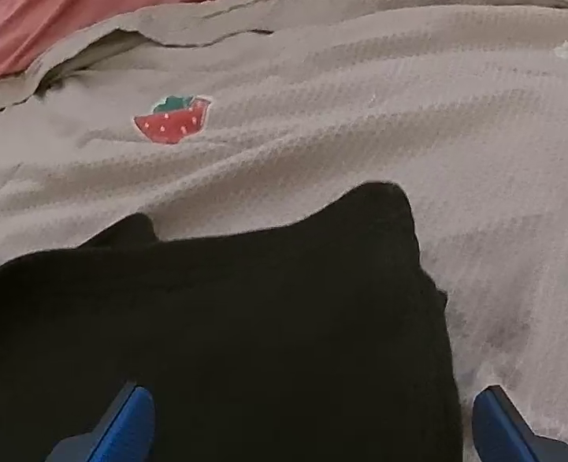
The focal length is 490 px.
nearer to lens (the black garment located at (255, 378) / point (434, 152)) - The black garment located at (255, 378)
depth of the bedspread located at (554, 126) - 228 mm
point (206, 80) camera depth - 344 mm
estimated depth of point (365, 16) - 339 mm
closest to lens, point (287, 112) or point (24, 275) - Point (24, 275)
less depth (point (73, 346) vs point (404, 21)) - Point (73, 346)
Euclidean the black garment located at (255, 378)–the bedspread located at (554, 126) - 202 mm
